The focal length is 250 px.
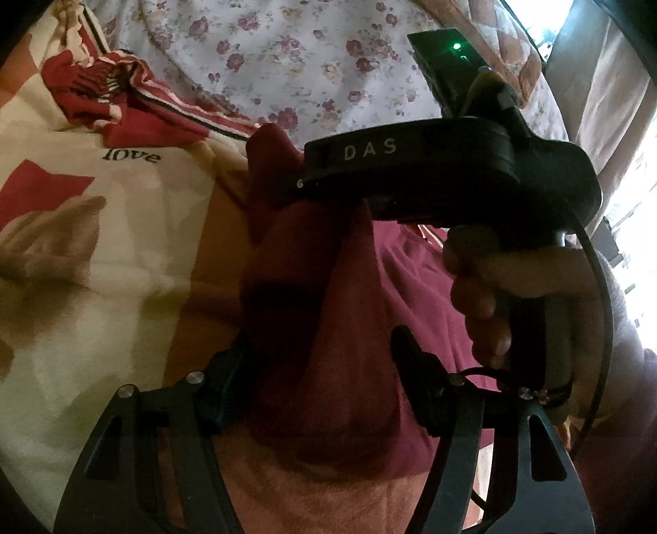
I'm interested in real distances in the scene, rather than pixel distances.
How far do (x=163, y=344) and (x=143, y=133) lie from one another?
18.9cm

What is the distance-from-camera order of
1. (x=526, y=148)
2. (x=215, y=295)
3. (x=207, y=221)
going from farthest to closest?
(x=207, y=221)
(x=215, y=295)
(x=526, y=148)

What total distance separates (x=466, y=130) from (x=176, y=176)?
0.180 meters

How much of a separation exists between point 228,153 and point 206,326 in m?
0.165

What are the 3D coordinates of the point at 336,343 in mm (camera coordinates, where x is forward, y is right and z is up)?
(93, 4, -28)

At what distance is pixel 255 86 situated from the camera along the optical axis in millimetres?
213

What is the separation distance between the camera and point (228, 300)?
0.124 m

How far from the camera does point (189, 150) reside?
0.178 meters

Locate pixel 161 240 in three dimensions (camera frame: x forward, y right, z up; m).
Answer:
(0.117, -0.089, 0.016)

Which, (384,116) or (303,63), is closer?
(303,63)

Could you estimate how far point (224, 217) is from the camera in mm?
163

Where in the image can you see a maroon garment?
(328, 308)

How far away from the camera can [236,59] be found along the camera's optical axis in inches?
7.49

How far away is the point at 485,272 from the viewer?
3.72 inches

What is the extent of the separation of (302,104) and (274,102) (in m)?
0.031

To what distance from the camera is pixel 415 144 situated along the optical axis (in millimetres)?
72

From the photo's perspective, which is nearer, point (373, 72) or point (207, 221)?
point (207, 221)

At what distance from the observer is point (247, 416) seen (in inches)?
3.62
